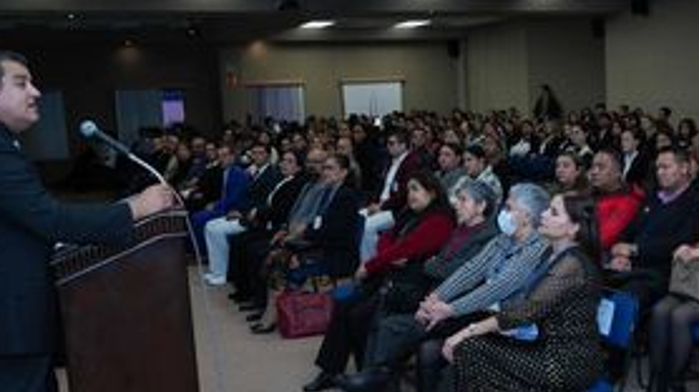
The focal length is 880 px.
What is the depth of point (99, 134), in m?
2.773
